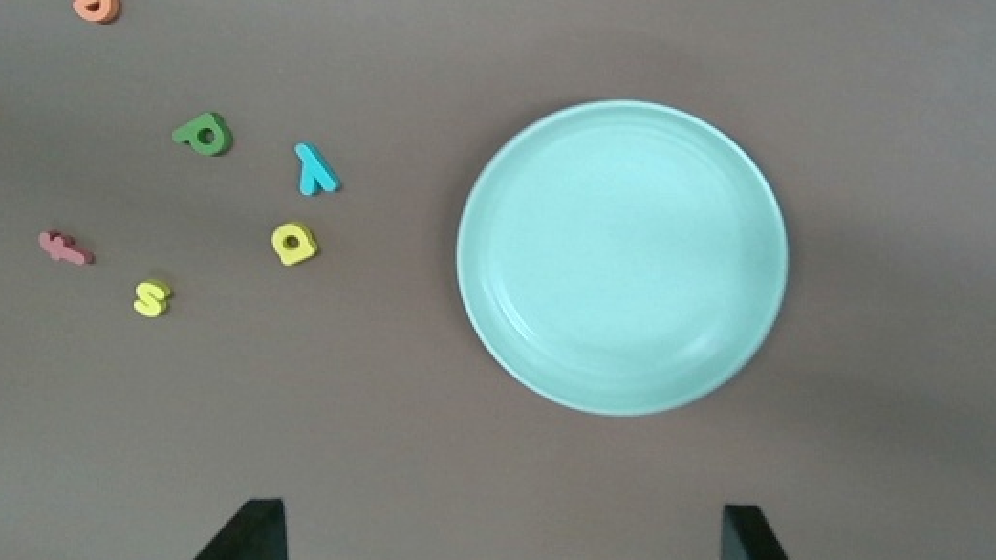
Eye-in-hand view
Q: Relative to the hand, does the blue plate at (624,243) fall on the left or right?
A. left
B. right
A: B
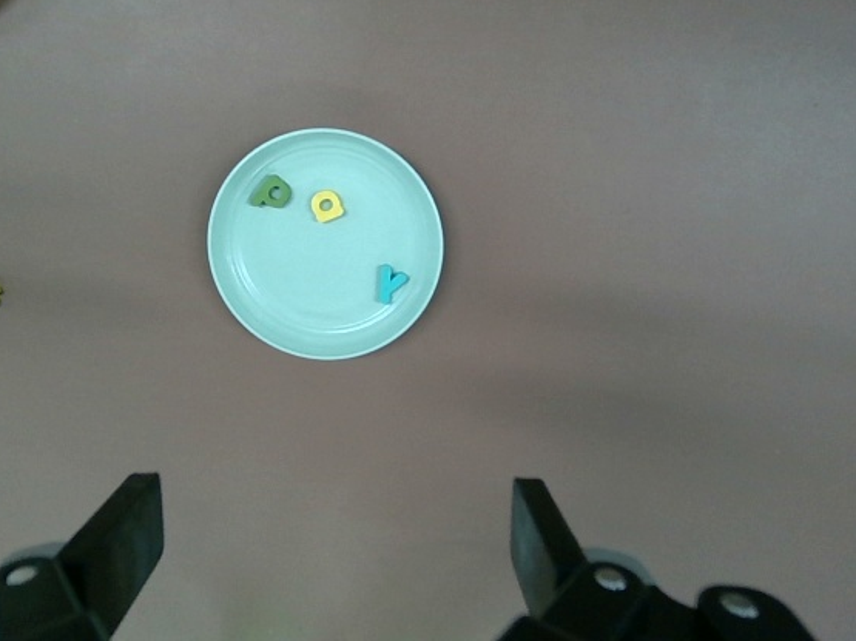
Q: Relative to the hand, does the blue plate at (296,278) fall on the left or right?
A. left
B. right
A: A
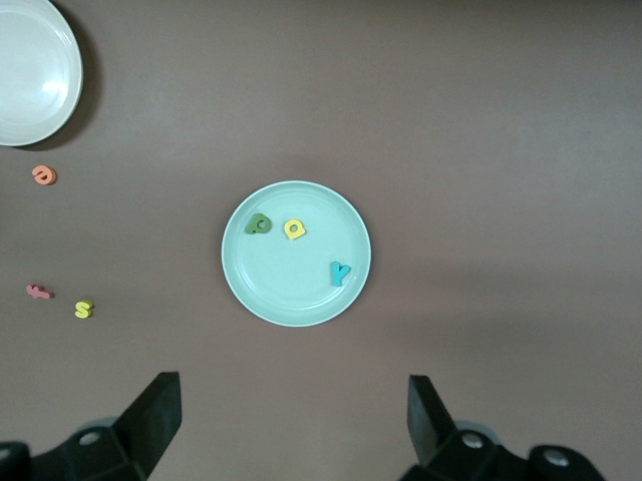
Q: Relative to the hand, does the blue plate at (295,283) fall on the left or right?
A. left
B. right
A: A
